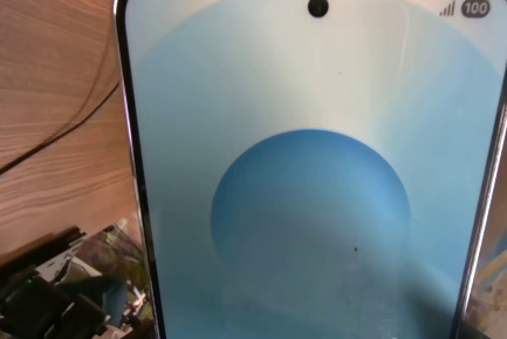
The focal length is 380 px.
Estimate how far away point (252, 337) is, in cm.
8.8
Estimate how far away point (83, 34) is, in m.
0.341
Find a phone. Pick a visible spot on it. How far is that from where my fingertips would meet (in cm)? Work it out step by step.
Where the fingertips would meet: pixel (302, 338), depth: about 9.5 cm
Phone: pixel (317, 102), depth: about 7.0 cm
Forward = object depth - fingertip depth = 7.0 - 9.5 = -2.5 cm
Right of the fingertips: about 0.3 cm
Down from the fingertips: about -5.3 cm
Distance = sqrt(forward^2 + right^2 + down^2) = sqrt((-2.5)^2 + 0.3^2 + (-5.3)^2) = 5.9 cm
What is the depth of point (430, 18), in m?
0.064
